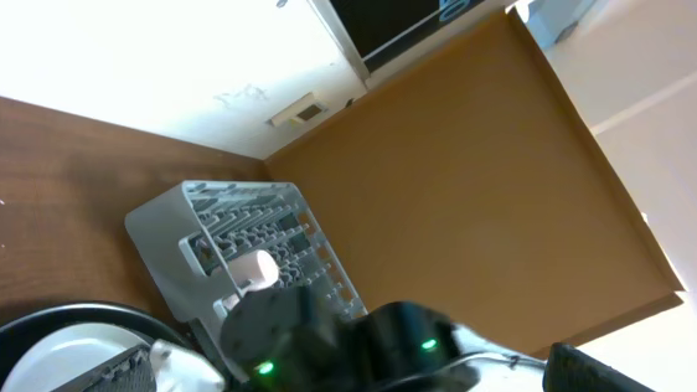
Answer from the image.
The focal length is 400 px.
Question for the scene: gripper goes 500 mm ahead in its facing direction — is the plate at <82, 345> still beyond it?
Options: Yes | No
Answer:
No
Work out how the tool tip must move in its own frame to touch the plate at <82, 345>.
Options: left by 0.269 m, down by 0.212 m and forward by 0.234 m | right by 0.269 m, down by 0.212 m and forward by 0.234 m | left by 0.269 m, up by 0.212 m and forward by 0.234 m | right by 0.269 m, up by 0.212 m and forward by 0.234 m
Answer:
left by 0.269 m, down by 0.212 m and forward by 0.234 m
